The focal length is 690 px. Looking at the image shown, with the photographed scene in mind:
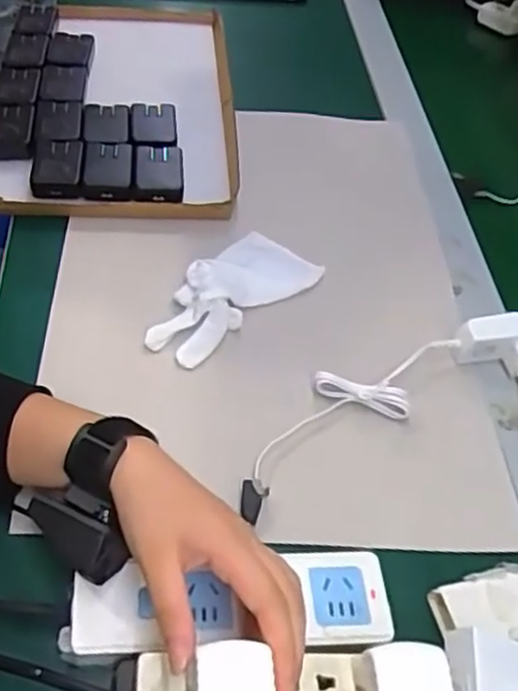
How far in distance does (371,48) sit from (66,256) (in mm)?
532

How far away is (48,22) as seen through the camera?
0.75m

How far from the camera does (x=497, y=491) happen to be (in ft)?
1.82

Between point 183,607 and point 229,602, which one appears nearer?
point 183,607

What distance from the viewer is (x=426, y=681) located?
0.37m

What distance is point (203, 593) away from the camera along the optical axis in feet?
1.42

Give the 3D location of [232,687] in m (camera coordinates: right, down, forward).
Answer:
(-0.014, 0.164, 0.353)

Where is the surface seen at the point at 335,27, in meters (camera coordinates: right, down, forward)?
(0.104, -0.434, 0.916)

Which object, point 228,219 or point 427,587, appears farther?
point 228,219

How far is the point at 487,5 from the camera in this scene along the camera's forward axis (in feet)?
3.08

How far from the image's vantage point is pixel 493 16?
933 mm

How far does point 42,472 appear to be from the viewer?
0.44m

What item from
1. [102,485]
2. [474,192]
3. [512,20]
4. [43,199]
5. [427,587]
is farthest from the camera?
[512,20]

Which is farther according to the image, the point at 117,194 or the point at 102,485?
the point at 117,194

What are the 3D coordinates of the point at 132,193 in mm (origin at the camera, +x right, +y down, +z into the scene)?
(-117, -141, 622)

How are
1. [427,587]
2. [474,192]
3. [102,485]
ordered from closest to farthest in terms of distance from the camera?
1. [102,485]
2. [427,587]
3. [474,192]

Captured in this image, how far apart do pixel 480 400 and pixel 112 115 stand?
438 mm

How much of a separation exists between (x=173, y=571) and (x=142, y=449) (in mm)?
76

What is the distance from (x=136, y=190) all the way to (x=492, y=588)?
42.1 centimetres

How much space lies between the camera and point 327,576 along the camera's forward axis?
45.3cm

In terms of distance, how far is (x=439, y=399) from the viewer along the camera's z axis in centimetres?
57.6

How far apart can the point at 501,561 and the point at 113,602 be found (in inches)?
10.23

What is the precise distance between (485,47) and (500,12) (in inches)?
2.15
